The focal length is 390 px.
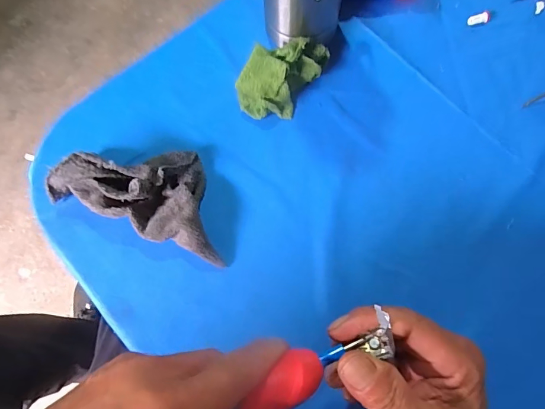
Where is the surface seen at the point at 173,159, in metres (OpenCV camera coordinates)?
(-0.091, -0.041, 0.356)

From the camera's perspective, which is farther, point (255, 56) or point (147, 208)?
point (255, 56)

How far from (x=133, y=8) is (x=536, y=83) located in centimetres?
127.8

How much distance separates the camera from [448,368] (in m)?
0.220

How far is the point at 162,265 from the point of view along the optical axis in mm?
342

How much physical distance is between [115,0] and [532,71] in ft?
4.331

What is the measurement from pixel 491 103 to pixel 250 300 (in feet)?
0.997

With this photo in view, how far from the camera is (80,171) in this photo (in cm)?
33.5

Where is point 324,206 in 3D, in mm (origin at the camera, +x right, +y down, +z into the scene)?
(48, 2, 352)

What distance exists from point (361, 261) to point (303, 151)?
118mm

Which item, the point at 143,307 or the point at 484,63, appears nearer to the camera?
the point at 143,307

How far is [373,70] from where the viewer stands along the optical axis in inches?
16.04

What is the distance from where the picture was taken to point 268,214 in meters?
0.356

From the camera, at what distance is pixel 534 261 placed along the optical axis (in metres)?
0.329

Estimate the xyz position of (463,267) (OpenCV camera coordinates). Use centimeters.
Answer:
(16.2, 5.3, 32.7)

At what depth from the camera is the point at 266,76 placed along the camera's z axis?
0.372 m

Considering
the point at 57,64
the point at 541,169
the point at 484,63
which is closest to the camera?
the point at 541,169

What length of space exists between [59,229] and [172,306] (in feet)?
0.423

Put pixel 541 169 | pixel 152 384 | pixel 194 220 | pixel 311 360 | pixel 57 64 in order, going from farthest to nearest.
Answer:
1. pixel 57 64
2. pixel 541 169
3. pixel 194 220
4. pixel 311 360
5. pixel 152 384

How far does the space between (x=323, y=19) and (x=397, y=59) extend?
0.298ft

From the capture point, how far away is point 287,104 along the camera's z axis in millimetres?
391

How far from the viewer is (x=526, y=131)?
0.374 metres

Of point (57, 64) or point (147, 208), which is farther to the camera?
point (57, 64)
